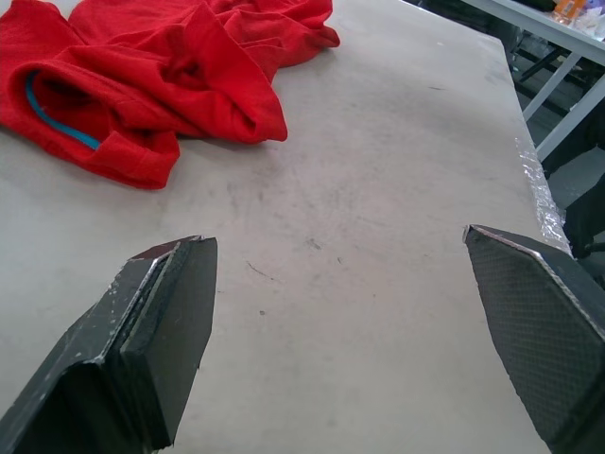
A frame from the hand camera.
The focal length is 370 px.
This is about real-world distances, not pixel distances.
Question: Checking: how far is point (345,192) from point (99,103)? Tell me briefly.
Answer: 0.151 m

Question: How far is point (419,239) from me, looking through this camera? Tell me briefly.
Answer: Maybe 0.227 m.

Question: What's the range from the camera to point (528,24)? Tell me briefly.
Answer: Looks like 1.160 m.

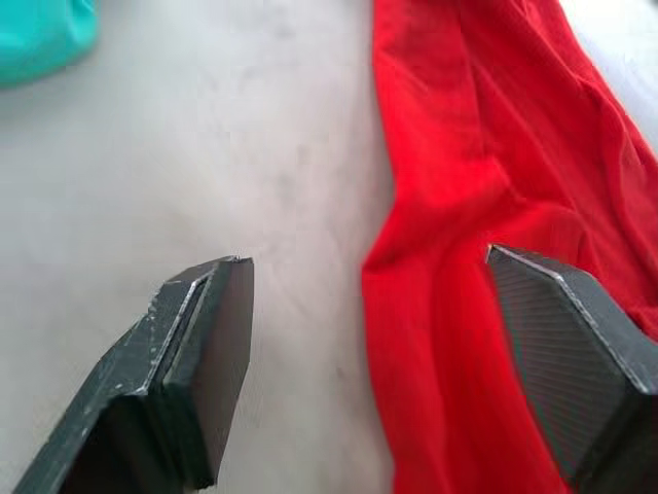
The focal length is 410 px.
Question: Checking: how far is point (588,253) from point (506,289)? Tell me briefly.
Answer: 0.102 m

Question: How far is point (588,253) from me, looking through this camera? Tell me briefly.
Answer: Maybe 0.166 m.

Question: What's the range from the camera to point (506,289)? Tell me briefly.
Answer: Looks like 0.091 m.

